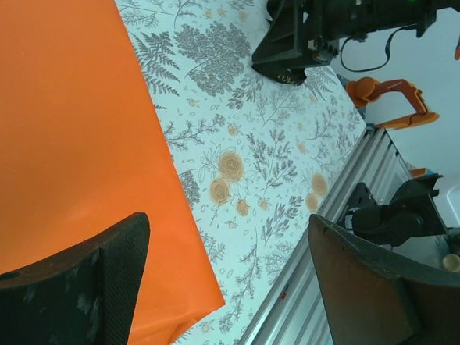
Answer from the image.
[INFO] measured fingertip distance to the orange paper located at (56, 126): 17.7cm
